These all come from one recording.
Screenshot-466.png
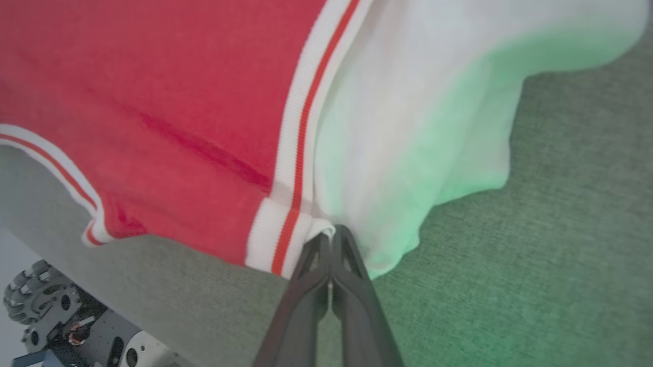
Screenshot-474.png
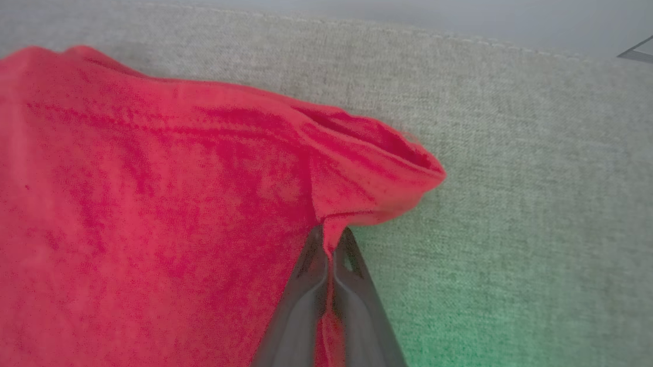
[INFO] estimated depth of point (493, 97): 136 millimeters
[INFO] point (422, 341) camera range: 114 millimeters
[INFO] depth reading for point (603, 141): 133 millimeters
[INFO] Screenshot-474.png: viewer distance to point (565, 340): 113 millimeters
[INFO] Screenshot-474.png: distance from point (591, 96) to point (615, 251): 74 millimeters
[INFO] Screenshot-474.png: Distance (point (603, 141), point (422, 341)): 127 millimeters
